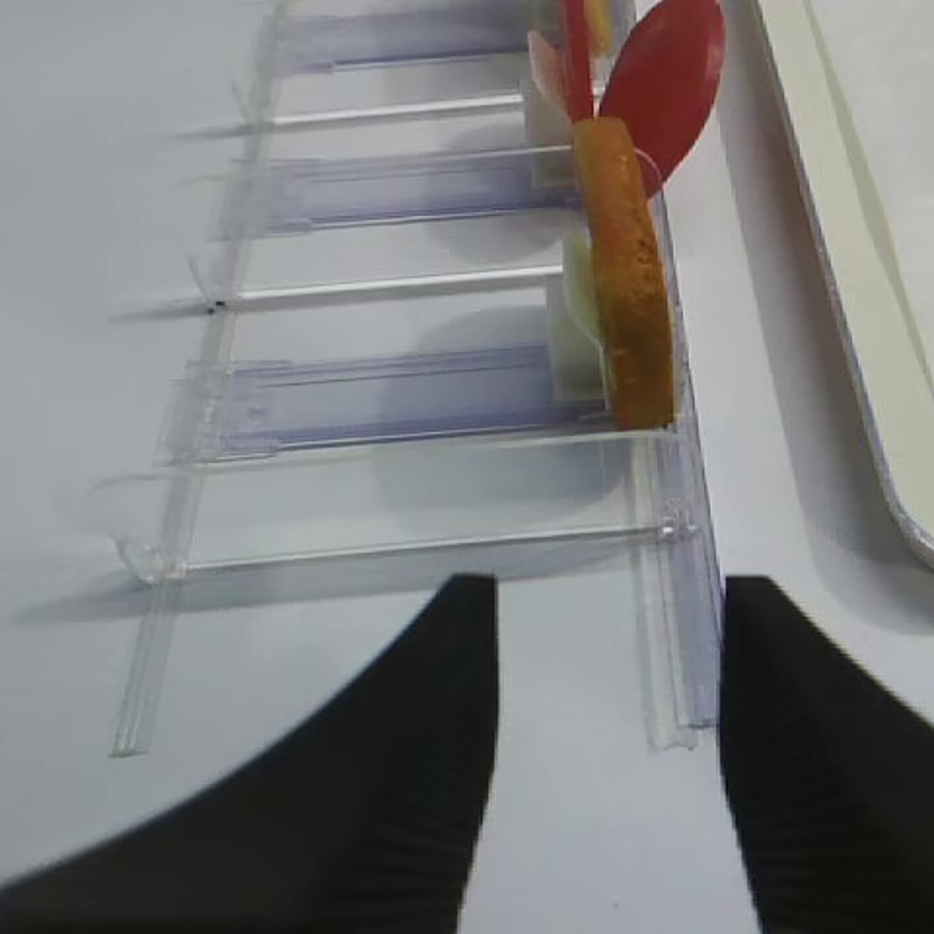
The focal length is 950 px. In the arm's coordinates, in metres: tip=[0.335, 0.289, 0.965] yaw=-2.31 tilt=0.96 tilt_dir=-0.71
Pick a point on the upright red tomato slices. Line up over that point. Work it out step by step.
Upright red tomato slices: pixel (664, 84)
Spot straight below the gripper: (631, 863)
Error right in the picture: about 0.018 m
Error up in the picture: about 0.259 m
Picture right, in the arm's axes = (cos(yaw), sin(yaw)) = (cos(-2.31), sin(-2.31)) = (-0.674, -0.739)
Picture up, in the arm's axes = (-sin(yaw), cos(yaw)) = (0.739, -0.674)
Move = error right * picture right + error up * picture up = 0.018 * (-0.674, -0.739) + 0.259 * (0.739, -0.674) = (0.179, -0.188) m
Target = tip + move = (0.335, 0.289) + (0.179, -0.188) = (0.514, 0.101) m
Length of the move = sqrt(0.179^2 + (-0.188)^2) = 0.260 m
Lined up to begin with (within 0.02 m)? 0.260 >= 0.02, so no
